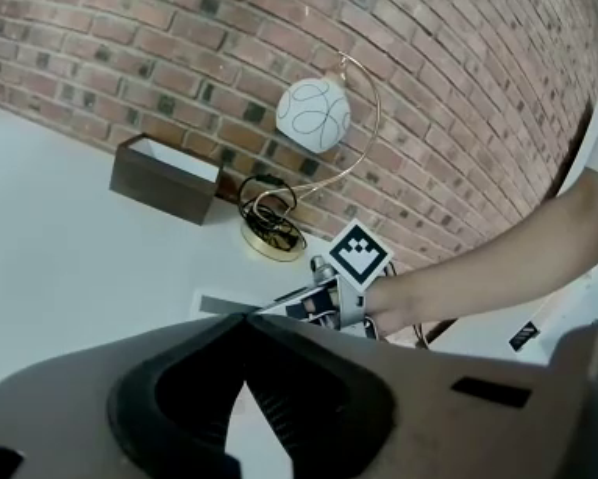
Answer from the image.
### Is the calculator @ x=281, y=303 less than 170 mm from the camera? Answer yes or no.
no

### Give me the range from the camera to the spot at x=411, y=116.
546 mm

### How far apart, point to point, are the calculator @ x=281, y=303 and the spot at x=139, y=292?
180 mm

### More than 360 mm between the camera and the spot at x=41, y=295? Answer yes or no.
no

